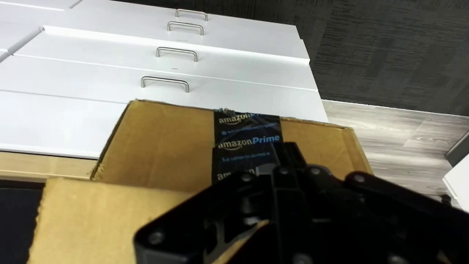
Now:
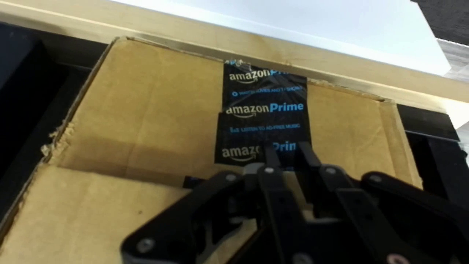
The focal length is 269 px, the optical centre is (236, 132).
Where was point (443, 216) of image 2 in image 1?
on the gripper
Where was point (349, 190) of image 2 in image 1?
on the gripper
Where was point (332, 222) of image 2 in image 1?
on the gripper
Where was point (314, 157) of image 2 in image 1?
on the gripper
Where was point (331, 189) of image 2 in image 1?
on the gripper
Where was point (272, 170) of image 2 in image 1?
on the gripper
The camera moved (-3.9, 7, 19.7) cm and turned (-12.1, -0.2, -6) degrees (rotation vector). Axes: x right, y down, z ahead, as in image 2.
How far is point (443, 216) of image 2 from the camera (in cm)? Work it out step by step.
Same point in image 1: it moves with the camera, so can't triangulate
Depth by eye ≈ 9.6 cm
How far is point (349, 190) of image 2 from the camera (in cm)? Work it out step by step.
Same point in image 1: it moves with the camera, so can't triangulate
Depth by eye ≈ 10.4 cm
